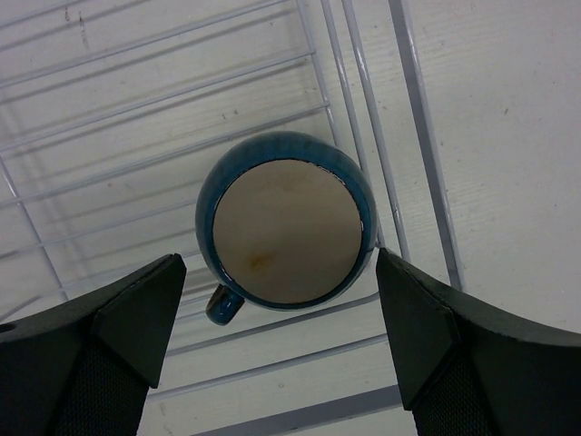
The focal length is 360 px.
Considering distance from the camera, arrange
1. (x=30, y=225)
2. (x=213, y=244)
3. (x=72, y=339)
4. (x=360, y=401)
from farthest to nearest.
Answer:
(x=360, y=401) > (x=30, y=225) > (x=213, y=244) > (x=72, y=339)

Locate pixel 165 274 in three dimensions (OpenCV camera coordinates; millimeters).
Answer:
(-49, 20, 131)

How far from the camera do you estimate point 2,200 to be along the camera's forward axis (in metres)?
0.23

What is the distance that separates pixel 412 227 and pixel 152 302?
0.582 ft

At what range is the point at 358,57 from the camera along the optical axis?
213mm

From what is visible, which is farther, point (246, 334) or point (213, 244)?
point (246, 334)

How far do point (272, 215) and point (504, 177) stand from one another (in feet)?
0.57

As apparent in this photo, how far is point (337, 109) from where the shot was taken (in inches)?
8.68

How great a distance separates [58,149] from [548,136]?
31.5 cm

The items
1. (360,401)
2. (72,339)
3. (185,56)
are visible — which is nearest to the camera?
(72,339)

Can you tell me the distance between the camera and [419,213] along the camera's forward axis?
238 millimetres

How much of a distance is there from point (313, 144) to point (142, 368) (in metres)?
0.10

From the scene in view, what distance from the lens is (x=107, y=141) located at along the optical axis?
223 mm

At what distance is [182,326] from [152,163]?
0.12 metres

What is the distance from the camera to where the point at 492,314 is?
80mm

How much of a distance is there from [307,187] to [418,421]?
0.09 metres

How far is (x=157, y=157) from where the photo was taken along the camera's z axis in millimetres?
225

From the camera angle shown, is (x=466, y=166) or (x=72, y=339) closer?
(x=72, y=339)

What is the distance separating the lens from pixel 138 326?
0.11m

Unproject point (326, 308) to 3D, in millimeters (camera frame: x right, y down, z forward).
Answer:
(22, 63, 255)

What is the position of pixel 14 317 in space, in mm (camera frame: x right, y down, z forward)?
(-203, 69, 251)

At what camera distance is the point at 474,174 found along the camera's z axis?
0.761ft

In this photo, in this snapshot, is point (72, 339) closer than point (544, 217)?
Yes
